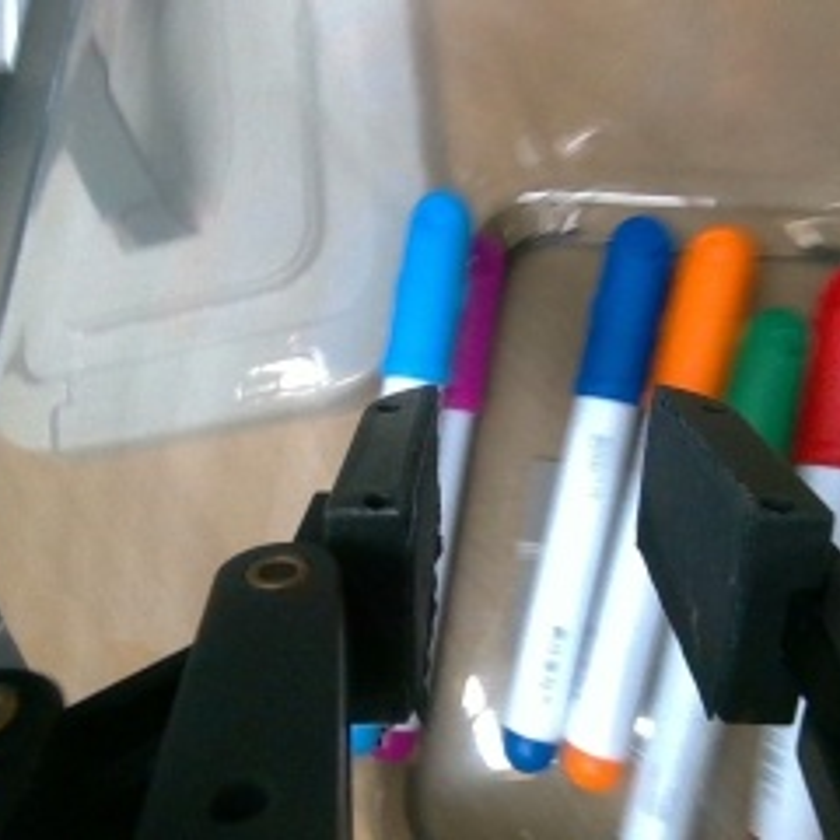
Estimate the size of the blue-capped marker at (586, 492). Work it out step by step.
Physical size ≈ 13.6 cm
Edges: (525, 772), (647, 218)
Size in the image = √((647 - 525)² + (772 - 218)²) = 567 px
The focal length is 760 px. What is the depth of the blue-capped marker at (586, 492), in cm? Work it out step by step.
Depth = focal length · physical size / size in the image = 760 · 13.6 / 567 = 18.2 cm
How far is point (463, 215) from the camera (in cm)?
18.3
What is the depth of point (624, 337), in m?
0.181
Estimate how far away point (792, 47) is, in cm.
19.9
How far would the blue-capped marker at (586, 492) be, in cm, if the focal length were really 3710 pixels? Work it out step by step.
Depth = focal length · physical size / size in the image = 3710 · 13.6 / 567 = 89.0 cm
